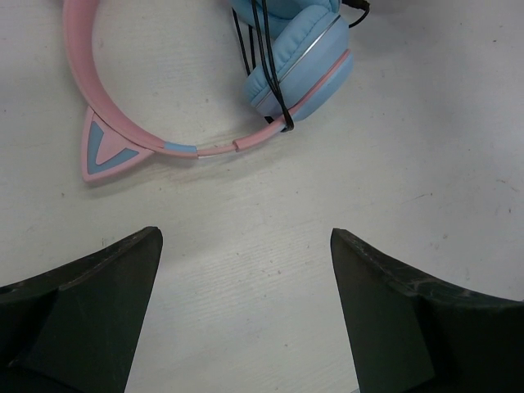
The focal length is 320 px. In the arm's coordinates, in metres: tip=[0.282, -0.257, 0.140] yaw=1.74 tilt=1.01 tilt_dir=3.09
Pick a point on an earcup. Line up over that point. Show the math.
Earcup: pixel (277, 18)
Going straight down, the gripper lands at: (201, 231)
Gap right in the image: about 0.046 m
Gap up in the image: about 0.163 m
Image right, in the arm's axes = (cos(yaw), sin(yaw)) = (cos(1.74), sin(1.74)) = (-0.168, 0.986)
Image up, in the arm's axes = (-sin(yaw), cos(yaw)) = (-0.986, -0.168)
Move = gap right * image right + gap up * image up = 0.046 * (-0.168, 0.986) + 0.163 * (-0.986, -0.168) = (-0.168, 0.018) m
New position = tip + move = (0.282, -0.257) + (-0.168, 0.018) = (0.114, -0.239) m
Length of the move = sqrt((-0.168)^2 + 0.018^2) = 0.169 m
Lined up before the move (within 0.02 m)? 0.169 >= 0.02, so no
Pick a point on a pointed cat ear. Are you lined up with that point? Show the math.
Pointed cat ear: pixel (110, 155)
Going straight down, the gripper lands at: (201, 231)
Gap right in the image: about -0.068 m
Gap up in the image: about 0.053 m
Image right, in the arm's axes = (cos(yaw), sin(yaw)) = (cos(1.74), sin(1.74)) = (-0.168, 0.986)
Image up, in the arm's axes = (-sin(yaw), cos(yaw)) = (-0.986, -0.168)
Move = gap right * image right + gap up * image up = -0.068 * (-0.168, 0.986) + 0.053 * (-0.986, -0.168) = (-0.041, -0.076) m
New position = tip + move = (0.282, -0.257) + (-0.041, -0.076) = (0.241, -0.333) m
Length of the move = sqrt((-0.041)^2 + (-0.076)^2) = 0.086 m
Lined up (within 0.02 m)? 0.086 >= 0.02, so no
